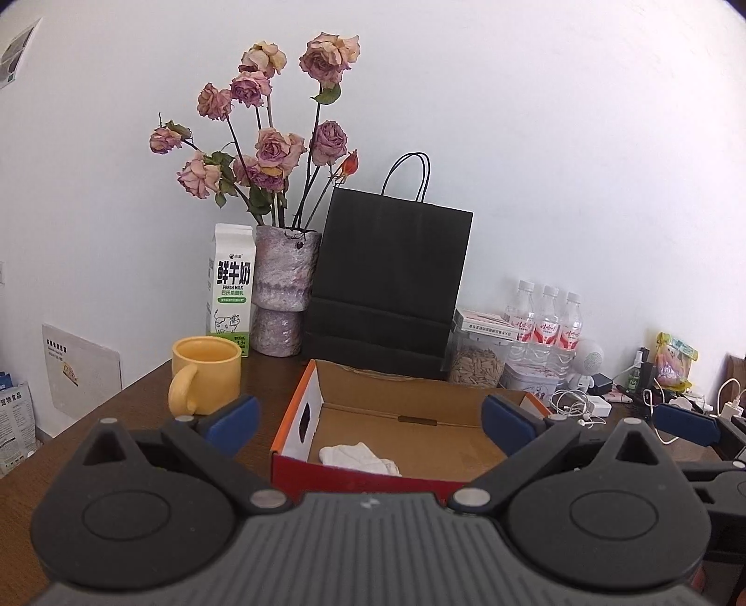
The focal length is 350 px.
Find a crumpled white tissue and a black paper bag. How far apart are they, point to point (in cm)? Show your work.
Crumpled white tissue: pixel (358, 459), depth ≈ 36.5 cm
Black paper bag: pixel (387, 284), depth ≈ 61.2 cm
Offset across the image ≈ 21.8 cm
Depth offset = 61.2 - 36.5 = 24.7 cm
Distance = √(offset across the image² + depth offset²) = √(21.8² + 24.7²) = 32.9 cm
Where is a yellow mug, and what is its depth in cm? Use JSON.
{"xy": [205, 380], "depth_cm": 38.6}
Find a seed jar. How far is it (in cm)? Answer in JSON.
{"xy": [476, 365], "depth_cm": 61.9}
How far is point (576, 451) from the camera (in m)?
0.079
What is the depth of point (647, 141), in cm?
61.8
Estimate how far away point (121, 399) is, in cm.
37.3
